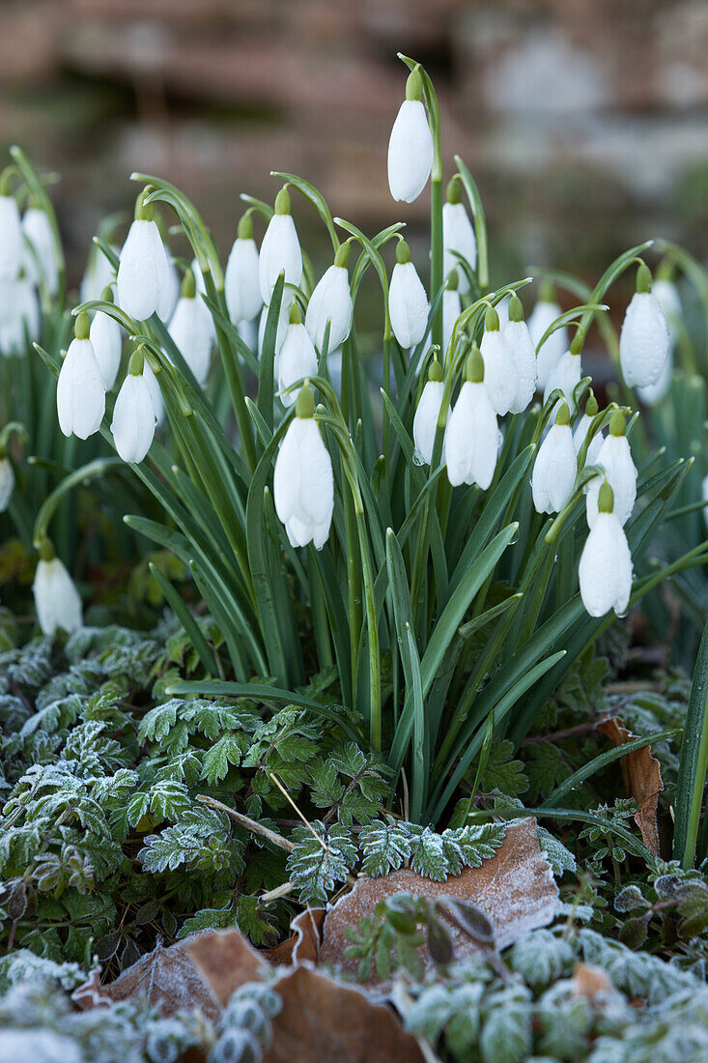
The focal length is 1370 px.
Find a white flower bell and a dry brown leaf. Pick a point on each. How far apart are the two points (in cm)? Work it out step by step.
White flower bell: pixel (303, 477), depth: about 22.2 cm
Dry brown leaf: pixel (485, 886), depth: about 24.0 cm
Difference across the image: about 7.8 cm
Depth difference = 24.0 - 22.2 = 1.8 cm
Straight-line distance = sqrt(difference across the image^2 + depth difference^2) = sqrt(7.8^2 + 1.8^2) = 8.0 cm
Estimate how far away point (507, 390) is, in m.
0.24
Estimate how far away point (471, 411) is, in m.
0.23
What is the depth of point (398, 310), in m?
0.25
